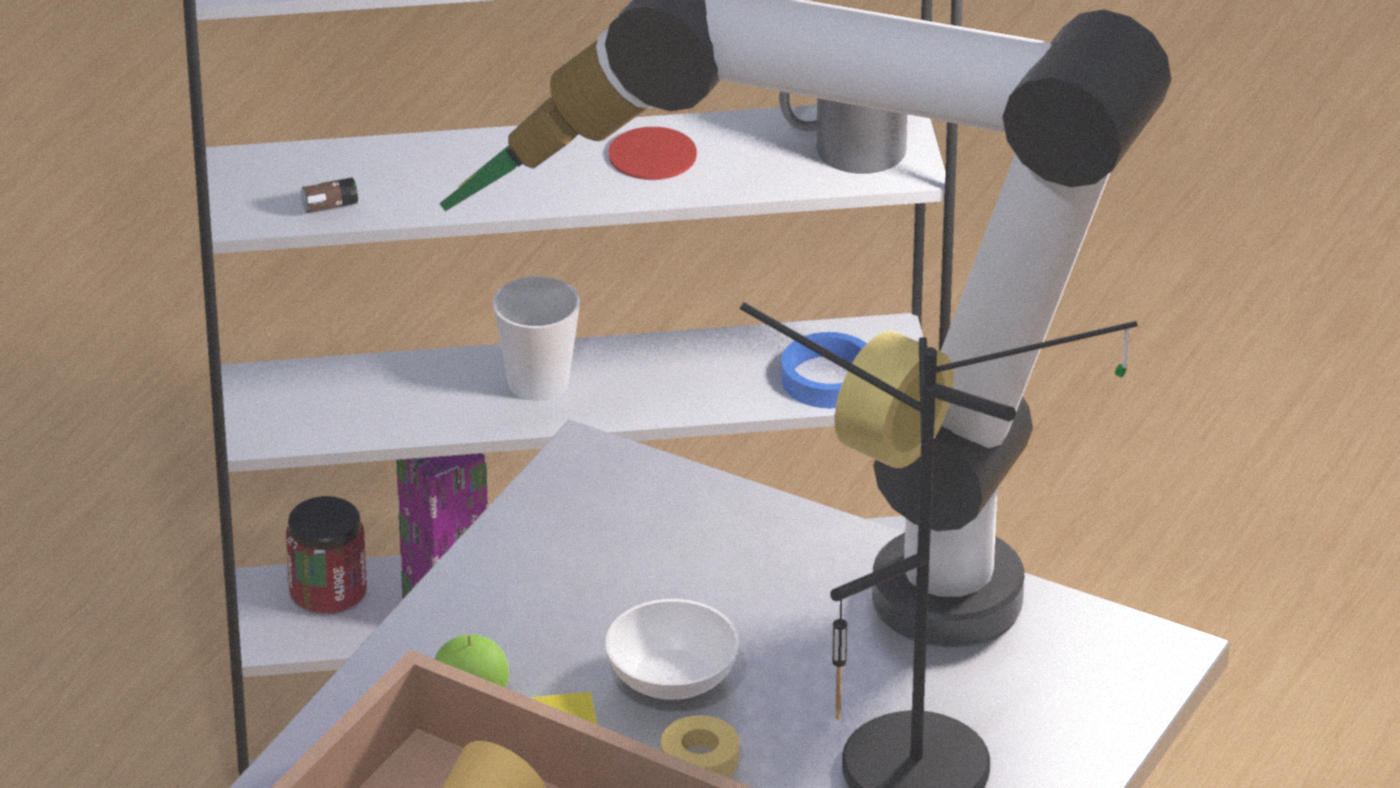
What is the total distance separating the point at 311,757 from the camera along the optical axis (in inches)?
165.98

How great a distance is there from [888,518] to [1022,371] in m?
1.105

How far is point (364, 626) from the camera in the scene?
524.0 centimetres

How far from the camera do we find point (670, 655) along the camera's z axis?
442.8cm

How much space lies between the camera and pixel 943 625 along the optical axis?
4427mm

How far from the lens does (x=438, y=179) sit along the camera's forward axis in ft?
16.238

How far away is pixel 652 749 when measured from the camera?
13.859ft

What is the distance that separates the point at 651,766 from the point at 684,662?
21.8 cm

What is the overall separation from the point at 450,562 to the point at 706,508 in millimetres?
239

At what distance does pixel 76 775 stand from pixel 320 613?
15.65 inches

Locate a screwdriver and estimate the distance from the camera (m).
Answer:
(839, 657), 4.112 m

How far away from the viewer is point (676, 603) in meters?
4.433

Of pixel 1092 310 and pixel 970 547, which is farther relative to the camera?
pixel 1092 310

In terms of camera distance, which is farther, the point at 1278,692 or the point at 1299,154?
the point at 1299,154

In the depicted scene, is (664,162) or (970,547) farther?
(664,162)

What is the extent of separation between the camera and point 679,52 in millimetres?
4291

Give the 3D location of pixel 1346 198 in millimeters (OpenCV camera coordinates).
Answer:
(797, -241, 6324)

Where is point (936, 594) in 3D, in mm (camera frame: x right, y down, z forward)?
(205, 174, 4444)
